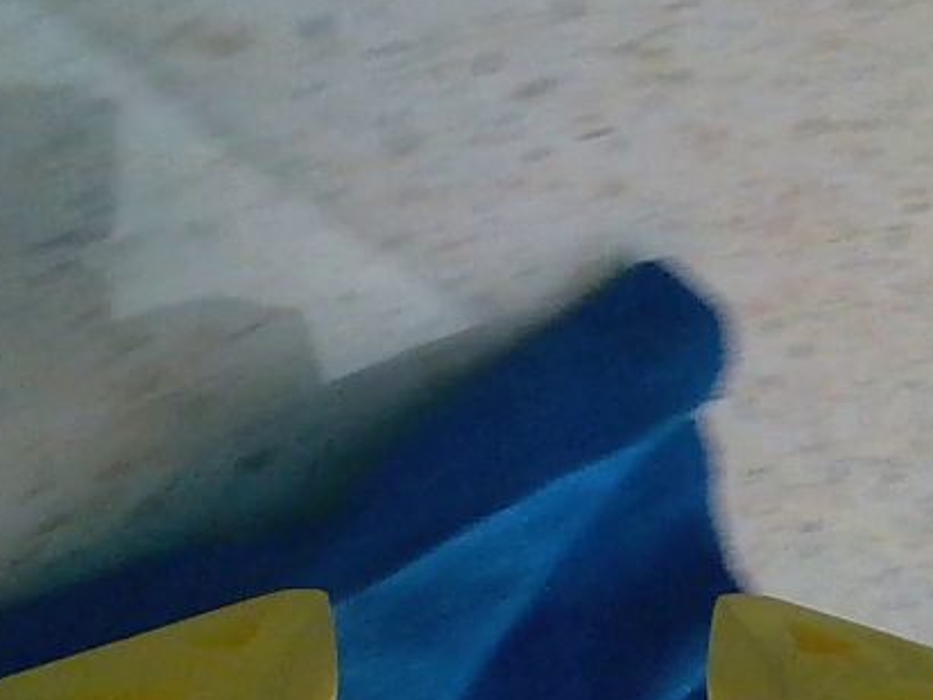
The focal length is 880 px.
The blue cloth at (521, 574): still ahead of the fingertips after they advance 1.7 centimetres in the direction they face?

yes

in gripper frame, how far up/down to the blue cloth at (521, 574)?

down by 2.9 centimetres

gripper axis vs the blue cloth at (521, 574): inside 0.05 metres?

yes

